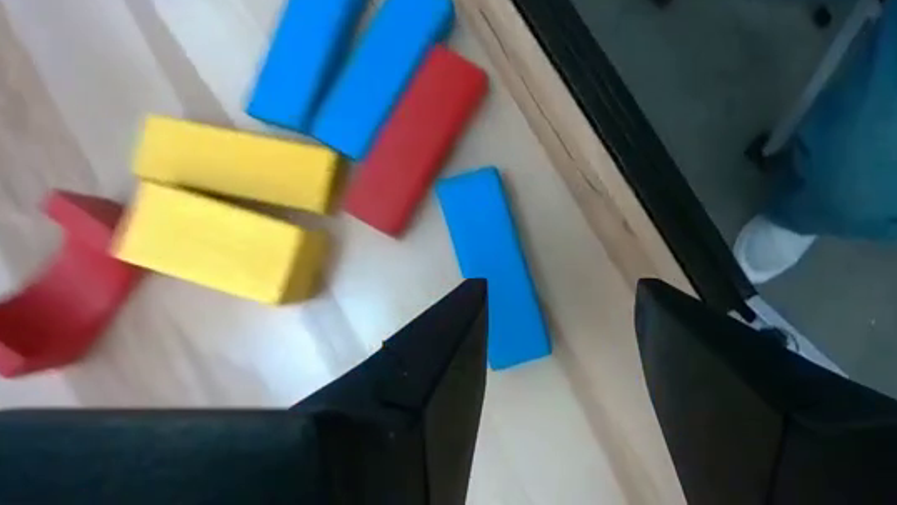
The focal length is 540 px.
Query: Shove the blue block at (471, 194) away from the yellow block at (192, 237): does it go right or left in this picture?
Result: right
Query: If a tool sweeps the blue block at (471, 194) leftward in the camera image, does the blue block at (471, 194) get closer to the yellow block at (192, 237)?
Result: yes
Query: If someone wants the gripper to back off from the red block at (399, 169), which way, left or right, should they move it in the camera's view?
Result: right
